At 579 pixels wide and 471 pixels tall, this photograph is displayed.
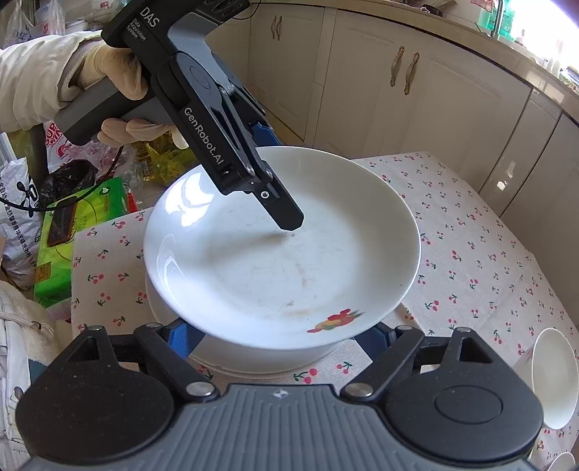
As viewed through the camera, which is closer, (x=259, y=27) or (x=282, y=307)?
(x=282, y=307)

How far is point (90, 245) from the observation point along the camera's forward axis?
252 millimetres

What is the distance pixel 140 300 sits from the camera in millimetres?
221

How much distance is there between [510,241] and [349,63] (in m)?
0.820

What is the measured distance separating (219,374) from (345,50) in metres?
1.049

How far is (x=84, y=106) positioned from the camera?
0.481 feet

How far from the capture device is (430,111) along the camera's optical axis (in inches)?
23.84

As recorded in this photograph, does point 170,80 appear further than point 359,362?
No

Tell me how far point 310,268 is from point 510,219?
648 millimetres

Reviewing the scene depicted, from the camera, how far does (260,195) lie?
159mm

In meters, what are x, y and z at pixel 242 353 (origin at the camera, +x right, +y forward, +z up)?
(-0.027, 0.179, -0.074)

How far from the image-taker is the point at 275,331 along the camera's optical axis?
12.4 centimetres

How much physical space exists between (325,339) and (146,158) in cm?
122.1

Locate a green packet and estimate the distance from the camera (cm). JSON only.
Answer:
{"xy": [72, 225], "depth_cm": 53.6}

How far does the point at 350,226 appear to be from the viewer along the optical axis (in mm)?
184

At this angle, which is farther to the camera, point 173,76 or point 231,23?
point 231,23

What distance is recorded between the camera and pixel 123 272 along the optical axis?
237mm

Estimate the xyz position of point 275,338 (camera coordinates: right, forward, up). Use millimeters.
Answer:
(-2, 112, -39)
